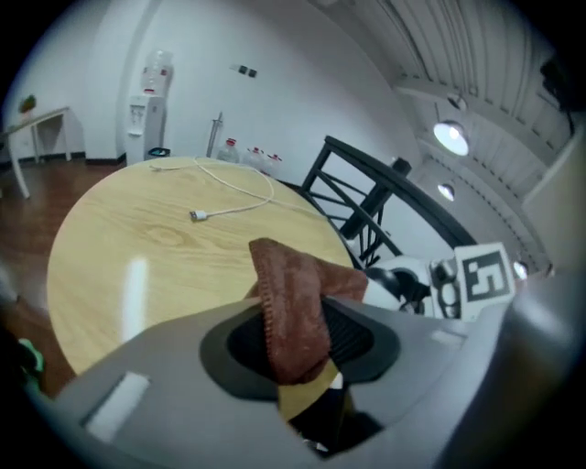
The spot at (246, 152) sits 146.0 centimetres from the camera.
In this photo, of the spot at (383, 155) and the spot at (192, 138), the one closer to the camera is the spot at (192, 138).
Looking through the camera, the spot at (341, 176) is about 206.6 centimetres away.
